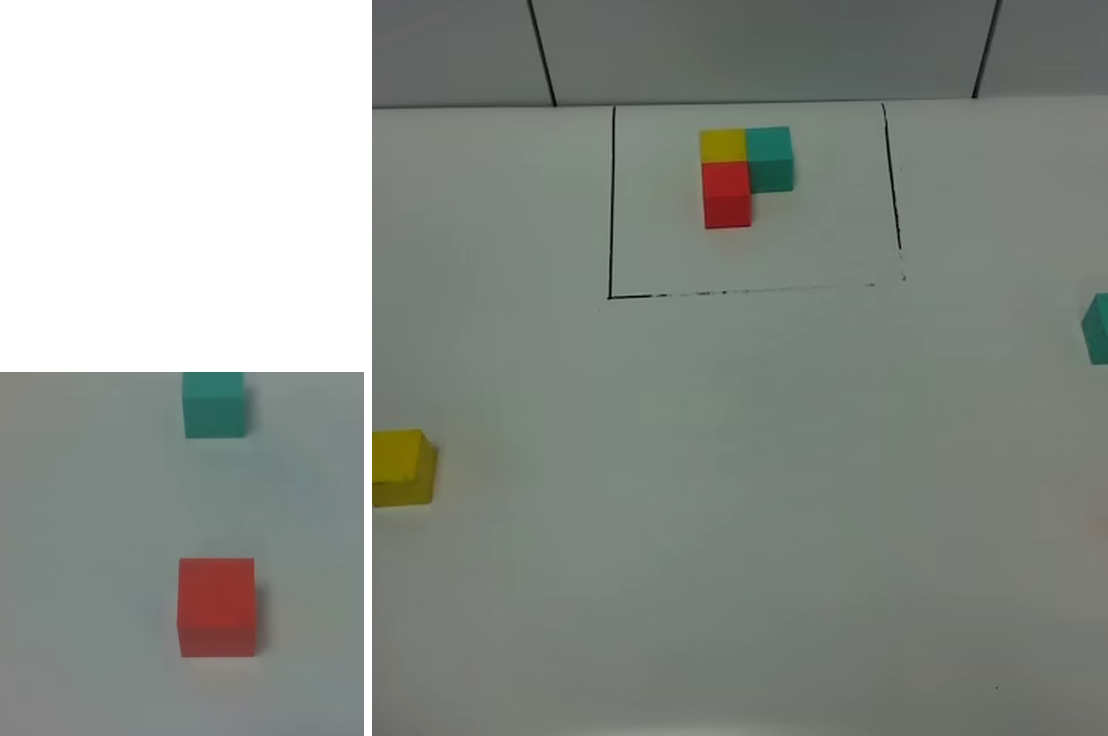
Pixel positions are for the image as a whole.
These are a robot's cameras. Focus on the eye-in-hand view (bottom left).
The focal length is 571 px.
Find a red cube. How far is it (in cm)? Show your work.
Pixel: (217, 604)
Edges: (217, 559), (217, 657)
Span in the image = 657 − 559 = 98 px
Real span ≈ 6.3 cm
Distance from the camera = focal length × real span ÷ span in the image = 571 × 6.3 ÷ 98 = 36.7 cm
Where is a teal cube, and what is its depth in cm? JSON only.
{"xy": [213, 394], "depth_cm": 43.4}
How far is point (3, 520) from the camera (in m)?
0.435
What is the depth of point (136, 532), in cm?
42.3
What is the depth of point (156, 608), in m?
0.389
